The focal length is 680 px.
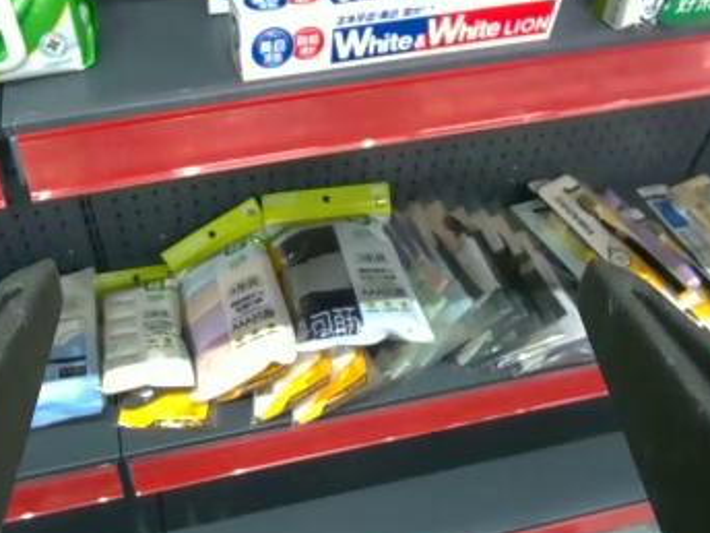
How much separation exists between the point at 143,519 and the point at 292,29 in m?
0.841

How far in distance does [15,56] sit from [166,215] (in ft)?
1.378

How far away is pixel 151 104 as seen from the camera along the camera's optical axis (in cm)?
39.8

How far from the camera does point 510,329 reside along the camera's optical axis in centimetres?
77.0

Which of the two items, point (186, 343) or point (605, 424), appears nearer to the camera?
point (186, 343)

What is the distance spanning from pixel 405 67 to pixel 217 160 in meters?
0.130

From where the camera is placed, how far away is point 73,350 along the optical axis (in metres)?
0.705

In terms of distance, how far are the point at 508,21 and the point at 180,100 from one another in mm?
213

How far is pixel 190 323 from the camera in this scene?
0.761 metres

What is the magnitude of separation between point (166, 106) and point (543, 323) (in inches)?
20.53

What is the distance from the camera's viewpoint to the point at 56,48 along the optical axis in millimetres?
409

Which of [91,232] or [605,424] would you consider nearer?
[91,232]

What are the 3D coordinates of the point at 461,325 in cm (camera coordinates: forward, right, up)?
(76.3, 11.1, -6.5)

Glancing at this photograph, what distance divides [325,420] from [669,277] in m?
0.457

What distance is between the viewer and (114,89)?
16.14 inches

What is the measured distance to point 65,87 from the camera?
412 millimetres

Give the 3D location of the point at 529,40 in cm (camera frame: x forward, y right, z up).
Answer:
(47.2, 11.0, 14.6)

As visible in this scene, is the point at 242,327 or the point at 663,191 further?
the point at 663,191

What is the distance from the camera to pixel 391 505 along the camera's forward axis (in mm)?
1040

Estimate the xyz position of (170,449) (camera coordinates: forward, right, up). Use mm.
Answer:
(683, -194, -191)

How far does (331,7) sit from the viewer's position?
1.336 feet
